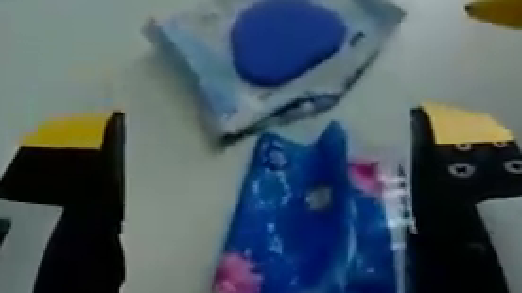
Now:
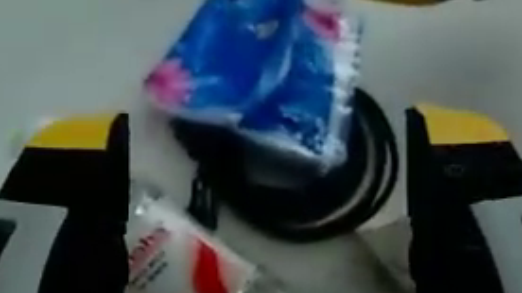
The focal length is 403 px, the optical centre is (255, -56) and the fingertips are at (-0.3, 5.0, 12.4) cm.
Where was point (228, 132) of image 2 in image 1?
out of view
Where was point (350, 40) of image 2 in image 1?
[395, 186]
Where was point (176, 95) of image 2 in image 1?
[246, 290]
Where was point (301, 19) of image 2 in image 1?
[347, 179]
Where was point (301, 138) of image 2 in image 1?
out of view
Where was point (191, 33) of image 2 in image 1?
[242, 216]
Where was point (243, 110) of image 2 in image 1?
out of view
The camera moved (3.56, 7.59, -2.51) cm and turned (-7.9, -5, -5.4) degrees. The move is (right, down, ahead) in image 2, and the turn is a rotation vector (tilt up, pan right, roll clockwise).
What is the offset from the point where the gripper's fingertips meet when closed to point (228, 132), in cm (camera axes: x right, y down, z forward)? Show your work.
In image 1: out of view, so can't triangulate
Estimated depth ≈ 17.3 cm
Right of the camera ≈ -1.3 cm
Down from the camera ≈ 8.8 cm
Offset = (right, down, depth) - fingertips = (-1.3, 8.8, 17.3) - (-0.3, 5.0, 12.4) = (-1.0, 3.8, 4.9) cm
Between the fingers? no
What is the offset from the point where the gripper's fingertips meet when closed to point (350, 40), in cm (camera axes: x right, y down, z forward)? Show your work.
In image 1: (395, 186)
Lens distortion: too large to triangulate
Estimated depth ≈ 26.5 cm
Right of the camera ≈ 6.5 cm
Down from the camera ≈ 6.6 cm
Offset = (right, down, depth) - fingertips = (6.5, 6.6, 26.5) - (-0.3, 5.0, 12.4) = (6.8, 1.6, 14.1) cm
Between the fingers? no
